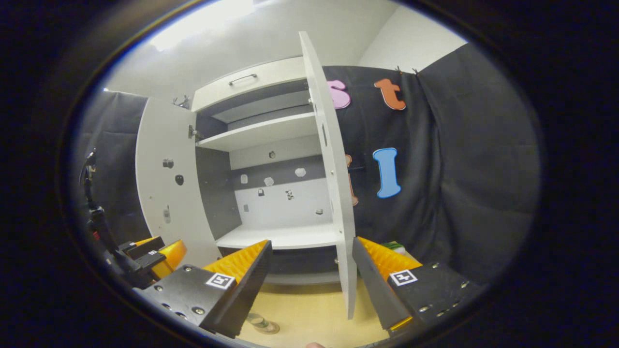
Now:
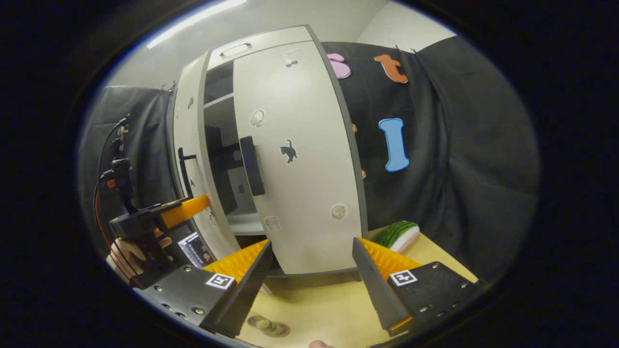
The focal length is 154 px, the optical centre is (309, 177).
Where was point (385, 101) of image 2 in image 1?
[381, 130]
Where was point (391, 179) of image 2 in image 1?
[382, 205]
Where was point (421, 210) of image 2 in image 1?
[411, 232]
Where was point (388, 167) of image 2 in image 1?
[379, 194]
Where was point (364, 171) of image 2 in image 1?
[357, 198]
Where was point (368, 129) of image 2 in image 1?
[362, 160]
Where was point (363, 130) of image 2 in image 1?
[358, 161]
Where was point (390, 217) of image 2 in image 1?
[380, 238]
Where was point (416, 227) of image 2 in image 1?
[404, 248]
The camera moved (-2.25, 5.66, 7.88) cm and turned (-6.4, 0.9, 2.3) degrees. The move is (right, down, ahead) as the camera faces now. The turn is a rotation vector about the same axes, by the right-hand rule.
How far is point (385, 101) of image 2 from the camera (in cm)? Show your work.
Match in image 1: (381, 130)
Lens distortion: too large to triangulate
Estimated depth ~ 62.1 cm
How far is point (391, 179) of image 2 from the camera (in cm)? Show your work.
Match in image 1: (382, 205)
Lens distortion: too large to triangulate
Estimated depth ~ 69.4 cm
